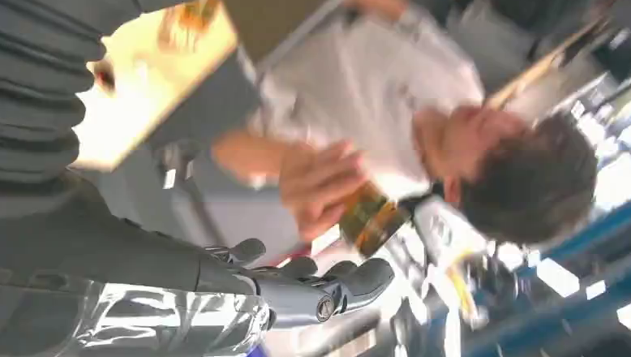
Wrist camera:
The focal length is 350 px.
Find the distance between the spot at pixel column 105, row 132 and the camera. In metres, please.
Approx. 0.54 metres
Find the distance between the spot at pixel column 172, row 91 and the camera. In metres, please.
Approx. 0.56 metres
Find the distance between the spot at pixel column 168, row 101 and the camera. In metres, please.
Approx. 0.57 metres
